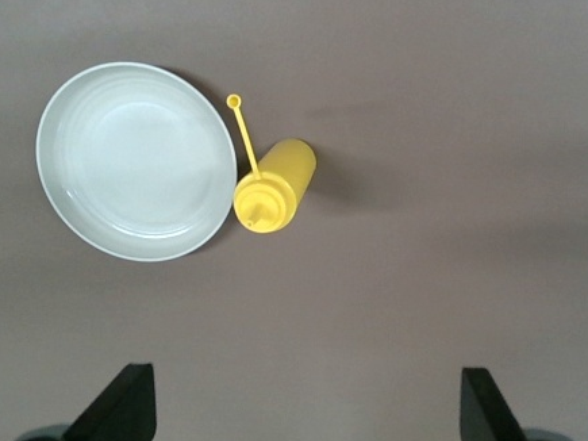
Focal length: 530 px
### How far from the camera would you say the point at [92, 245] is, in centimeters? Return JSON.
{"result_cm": 58.9}

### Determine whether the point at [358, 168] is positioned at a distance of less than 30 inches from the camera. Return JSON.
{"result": true}

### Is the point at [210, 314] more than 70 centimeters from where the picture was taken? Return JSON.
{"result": false}

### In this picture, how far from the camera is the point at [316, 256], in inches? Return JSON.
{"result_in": 21.7}

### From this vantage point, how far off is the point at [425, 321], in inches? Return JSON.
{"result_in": 22.0}

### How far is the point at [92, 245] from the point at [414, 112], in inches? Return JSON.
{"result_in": 14.5}

